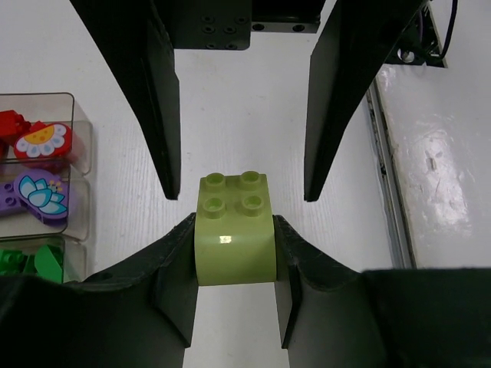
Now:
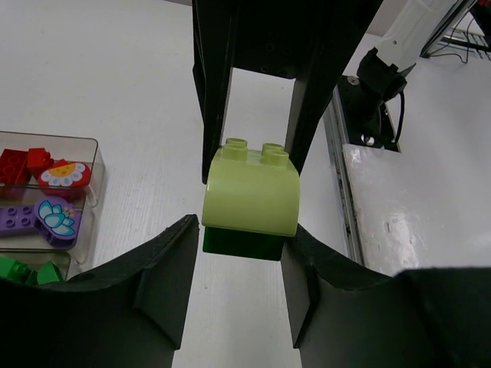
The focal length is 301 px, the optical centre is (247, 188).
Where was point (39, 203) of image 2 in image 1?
[18, 180]
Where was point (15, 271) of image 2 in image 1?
[6, 261]
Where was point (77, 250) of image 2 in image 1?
[75, 227]
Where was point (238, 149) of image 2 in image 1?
moved
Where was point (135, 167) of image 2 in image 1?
[127, 121]
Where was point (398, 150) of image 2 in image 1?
[444, 66]
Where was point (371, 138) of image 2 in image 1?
[411, 53]
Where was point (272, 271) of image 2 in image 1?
[298, 227]
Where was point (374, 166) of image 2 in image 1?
[413, 89]
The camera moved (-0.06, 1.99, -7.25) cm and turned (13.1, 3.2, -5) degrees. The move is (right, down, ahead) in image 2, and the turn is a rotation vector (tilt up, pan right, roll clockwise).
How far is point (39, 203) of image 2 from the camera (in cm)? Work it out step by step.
Match in image 1: (18, 180)
Lens distortion: small
With the camera's turn undone = (18, 180) rotated by (-13.1, -3.2, 5) degrees = (-14, 229)
Parallax in x = -14 - 39 = -53 px
Pixels from centre = -14 - 247 = -261 px
Depth = (focal length · move right - pixels from centre · move ahead) / parallax = (301 · (-0.06) - (-261) · (-7.25)) / (-53) = (-18.06 - 1892.25) / (-53) = -1910.31 / (-53) = 36.0 cm
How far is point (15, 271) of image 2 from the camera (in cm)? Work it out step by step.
Match in image 1: (6, 261)
Lens distortion: small
With the camera's turn undone = (6, 261) rotated by (-13.1, -3.2, 5) degrees = (-54, 320)
Parallax in x = -54 - 15 = -69 px
Pixels from centre = -54 - 247 = -301 px
Depth = (focal length · move right - pixels from centre · move ahead) / parallax = (301 · (-0.06) - (-301) · (-7.25)) / (-69) = (-18.06 - 2182.25) / (-69) = -2200.31 / (-69) = 31.9 cm
